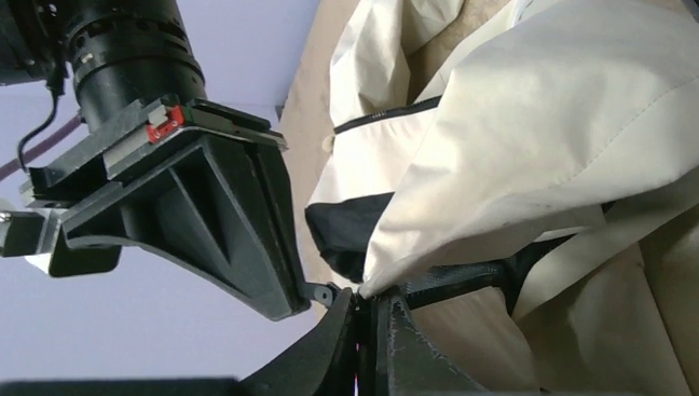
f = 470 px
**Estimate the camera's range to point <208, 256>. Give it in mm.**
221 millimeters

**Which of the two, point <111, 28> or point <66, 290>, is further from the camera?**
point <66, 290>

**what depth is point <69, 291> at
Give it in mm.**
731 millimeters

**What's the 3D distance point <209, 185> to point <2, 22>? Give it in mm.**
114 millimeters

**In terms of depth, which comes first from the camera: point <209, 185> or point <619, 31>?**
point <619, 31>

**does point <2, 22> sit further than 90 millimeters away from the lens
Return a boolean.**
true

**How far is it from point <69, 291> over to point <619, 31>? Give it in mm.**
791 millimeters

